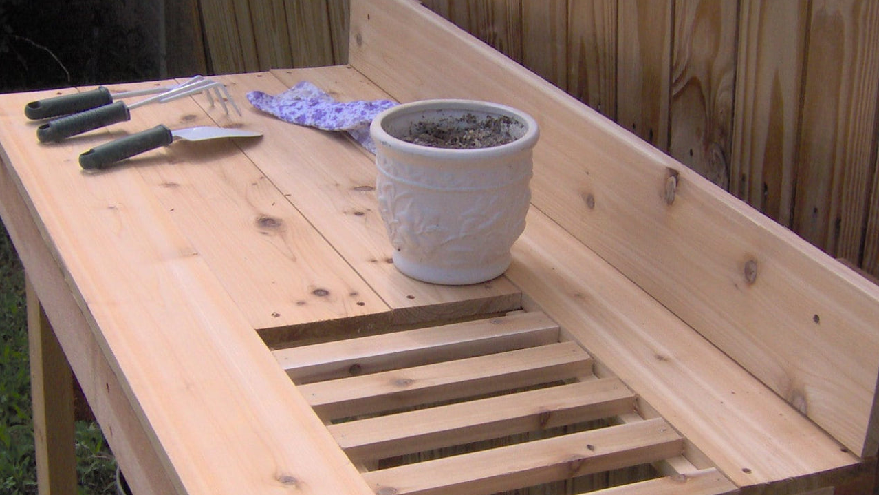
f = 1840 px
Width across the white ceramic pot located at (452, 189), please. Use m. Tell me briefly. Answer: Probably around 0.18 m.
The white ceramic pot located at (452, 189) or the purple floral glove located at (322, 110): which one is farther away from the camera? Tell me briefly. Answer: The purple floral glove sits farther back.
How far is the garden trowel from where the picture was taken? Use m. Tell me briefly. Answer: 2.53 m from the camera.
